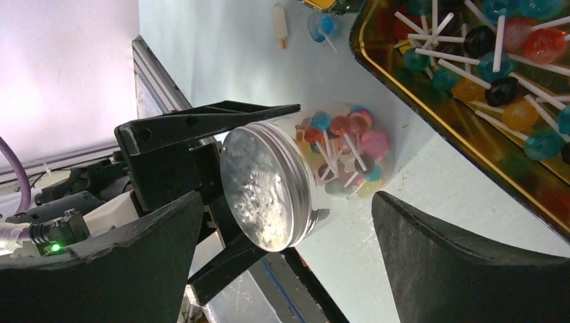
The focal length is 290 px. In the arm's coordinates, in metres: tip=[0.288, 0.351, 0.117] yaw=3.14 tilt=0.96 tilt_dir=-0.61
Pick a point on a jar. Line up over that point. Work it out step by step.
Jar: pixel (286, 173)
Spot straight below the gripper: (306, 187)
Offset right in the image ≈ -0.008 m
Offset up in the image ≈ 0.008 m
Image right, in the arm's axes = (cos(yaw), sin(yaw)) = (cos(3.14), sin(3.14)) = (-1.000, 0.002)
Image up, in the arm's axes = (-sin(yaw), cos(yaw)) = (-0.002, -1.000)
Move = offset right × image right + offset up × image up = -0.008 × (-1.000, 0.002) + 0.008 × (-0.002, -1.000) = (0.008, -0.008) m
New position = tip + move = (0.288, 0.351) + (0.008, -0.008) = (0.296, 0.343) m
Distance to move = √(0.008² + (-0.008)²) = 0.011 m
Lined up already (within 0.02 m)? 0.011 < 0.02, so yes
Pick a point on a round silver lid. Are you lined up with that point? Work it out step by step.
Round silver lid: pixel (256, 183)
Spot straight below the gripper: (306, 187)
Offset right in the image ≈ -0.033 m
Offset up in the image ≈ -0.006 m
Image right, in the arm's axes = (cos(yaw), sin(yaw)) = (cos(3.14), sin(3.14)) = (-1.000, 0.002)
Image up, in the arm's axes = (-sin(yaw), cos(yaw)) = (-0.002, -1.000)
Move = offset right × image right + offset up × image up = -0.033 × (-1.000, 0.002) + (-0.006) × (-0.002, -1.000) = (0.033, 0.006) m
New position = tip + move = (0.288, 0.351) + (0.033, 0.006) = (0.321, 0.357) m
Distance to move = √(0.033² + 0.006²) = 0.034 m
Lined up (within 0.02 m)? 0.034 ≥ 0.02, so no
